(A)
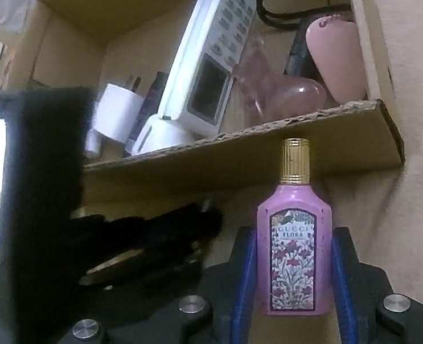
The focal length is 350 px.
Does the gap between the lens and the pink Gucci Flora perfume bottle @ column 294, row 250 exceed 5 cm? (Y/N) Y.
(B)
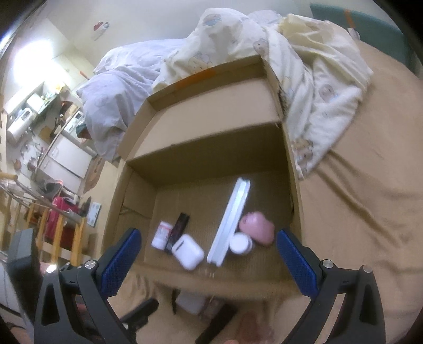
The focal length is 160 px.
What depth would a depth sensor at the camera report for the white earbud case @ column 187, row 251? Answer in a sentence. The range from the camera to the white earbud case @ column 187, row 251 is 23.0 cm.
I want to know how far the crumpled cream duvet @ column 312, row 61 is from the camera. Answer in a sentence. The crumpled cream duvet @ column 312, row 61 is at a depth of 23.8 cm.
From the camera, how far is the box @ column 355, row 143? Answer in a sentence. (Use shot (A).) The camera sees the box @ column 355, row 143 at a depth of 12.3 cm.
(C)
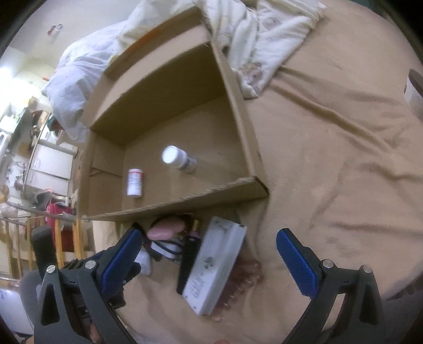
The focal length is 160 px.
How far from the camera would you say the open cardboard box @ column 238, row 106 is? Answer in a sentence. The image puts the open cardboard box @ column 238, row 106 at a depth of 11.4 cm.
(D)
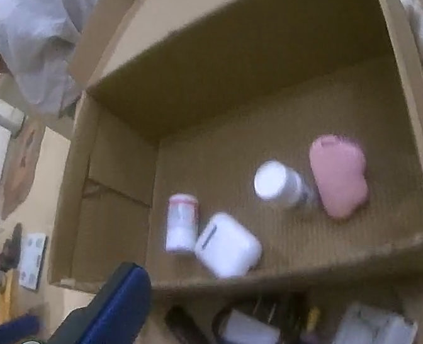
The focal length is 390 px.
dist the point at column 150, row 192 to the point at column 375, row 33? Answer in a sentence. A straight line from the point at column 150, row 192 to the point at column 375, row 33 would be 25.5 cm long.
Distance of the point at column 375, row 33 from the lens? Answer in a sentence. In camera coordinates, the point at column 375, row 33 has a depth of 24.8 cm.
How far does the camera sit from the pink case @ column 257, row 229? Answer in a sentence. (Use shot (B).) From where the picture was taken, the pink case @ column 257, row 229 is about 20.0 cm away.
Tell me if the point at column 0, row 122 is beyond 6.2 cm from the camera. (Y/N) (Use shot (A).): Y.
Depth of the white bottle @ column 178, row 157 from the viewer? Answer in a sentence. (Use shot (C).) The camera sees the white bottle @ column 178, row 157 at a depth of 19.4 cm.
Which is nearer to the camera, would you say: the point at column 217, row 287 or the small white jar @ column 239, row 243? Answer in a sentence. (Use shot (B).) The nearer to the camera, of the point at column 217, row 287 and the small white jar @ column 239, row 243, is the point at column 217, row 287.
